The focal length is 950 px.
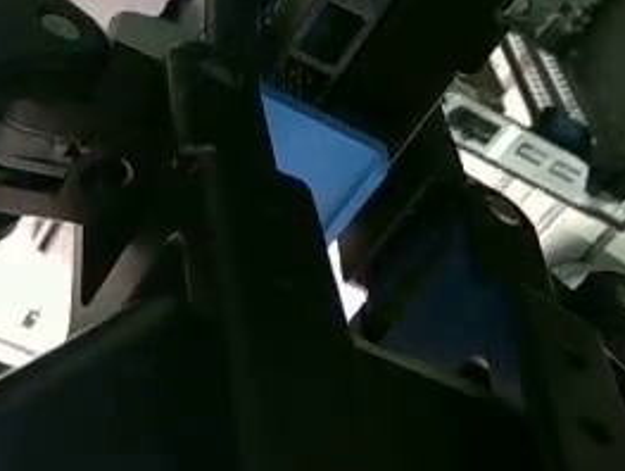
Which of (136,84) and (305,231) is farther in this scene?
(136,84)

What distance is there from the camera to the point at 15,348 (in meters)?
0.648

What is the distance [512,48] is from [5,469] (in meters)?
0.418

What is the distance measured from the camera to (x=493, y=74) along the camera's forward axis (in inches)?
16.05

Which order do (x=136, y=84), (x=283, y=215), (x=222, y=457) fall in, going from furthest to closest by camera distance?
(x=136, y=84), (x=283, y=215), (x=222, y=457)

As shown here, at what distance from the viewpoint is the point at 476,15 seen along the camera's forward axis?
0.405 ft

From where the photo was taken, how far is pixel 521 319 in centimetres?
10.3

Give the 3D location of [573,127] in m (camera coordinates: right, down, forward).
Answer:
(0.101, -0.043, 0.371)

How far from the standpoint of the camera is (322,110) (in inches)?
5.18

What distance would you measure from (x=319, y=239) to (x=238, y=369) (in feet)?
0.072

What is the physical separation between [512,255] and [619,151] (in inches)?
11.25

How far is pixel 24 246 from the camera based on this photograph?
59.3cm

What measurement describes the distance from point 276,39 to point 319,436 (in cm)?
7.4

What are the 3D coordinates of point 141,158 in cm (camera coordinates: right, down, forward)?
(-2.1, -0.9, 11.4)

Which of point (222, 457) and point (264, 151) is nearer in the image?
point (222, 457)

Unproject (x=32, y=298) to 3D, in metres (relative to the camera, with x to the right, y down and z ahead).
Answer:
(-0.185, 0.041, 0.621)

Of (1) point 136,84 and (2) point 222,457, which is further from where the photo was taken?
(1) point 136,84

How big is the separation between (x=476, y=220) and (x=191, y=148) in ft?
0.142

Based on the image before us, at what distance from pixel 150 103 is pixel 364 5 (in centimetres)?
3.2

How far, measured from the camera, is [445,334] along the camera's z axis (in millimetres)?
119

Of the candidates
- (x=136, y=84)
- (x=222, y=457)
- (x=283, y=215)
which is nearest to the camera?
(x=222, y=457)

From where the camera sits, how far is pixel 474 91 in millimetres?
339

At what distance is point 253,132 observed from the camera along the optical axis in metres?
0.106
